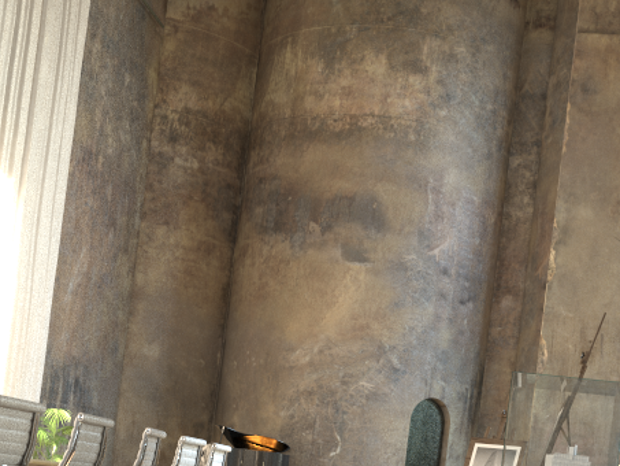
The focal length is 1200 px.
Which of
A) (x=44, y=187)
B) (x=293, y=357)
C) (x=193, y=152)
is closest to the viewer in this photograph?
(x=44, y=187)

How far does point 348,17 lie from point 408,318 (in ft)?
17.9

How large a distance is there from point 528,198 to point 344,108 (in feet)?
13.0

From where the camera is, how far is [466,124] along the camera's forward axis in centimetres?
2229

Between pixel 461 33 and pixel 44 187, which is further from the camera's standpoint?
pixel 461 33

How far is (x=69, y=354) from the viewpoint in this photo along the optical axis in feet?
63.5

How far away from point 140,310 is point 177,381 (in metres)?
1.49

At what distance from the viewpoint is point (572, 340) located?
555 inches

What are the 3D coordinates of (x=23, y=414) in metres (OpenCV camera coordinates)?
(-1.18, 0.74, 4.90)

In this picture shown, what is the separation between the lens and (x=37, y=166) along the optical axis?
1749cm

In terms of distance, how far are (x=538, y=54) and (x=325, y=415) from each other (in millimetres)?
8110

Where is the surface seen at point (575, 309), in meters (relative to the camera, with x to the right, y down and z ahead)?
(3.10, 0.88, 14.17)

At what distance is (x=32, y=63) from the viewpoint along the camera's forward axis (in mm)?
17158

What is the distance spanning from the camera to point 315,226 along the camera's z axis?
2173 centimetres

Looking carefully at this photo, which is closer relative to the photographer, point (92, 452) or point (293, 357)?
point (92, 452)

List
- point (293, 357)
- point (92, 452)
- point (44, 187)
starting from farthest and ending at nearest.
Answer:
1. point (293, 357)
2. point (44, 187)
3. point (92, 452)

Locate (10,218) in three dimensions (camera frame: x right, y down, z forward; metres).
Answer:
(-4.09, -0.18, 16.71)

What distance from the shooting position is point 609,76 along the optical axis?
48.3 feet

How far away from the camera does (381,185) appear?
2165 centimetres

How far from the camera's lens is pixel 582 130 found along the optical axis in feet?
48.0

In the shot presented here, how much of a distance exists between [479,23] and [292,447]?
327 inches

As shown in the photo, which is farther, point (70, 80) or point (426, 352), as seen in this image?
point (426, 352)

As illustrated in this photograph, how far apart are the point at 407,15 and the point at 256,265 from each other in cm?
509
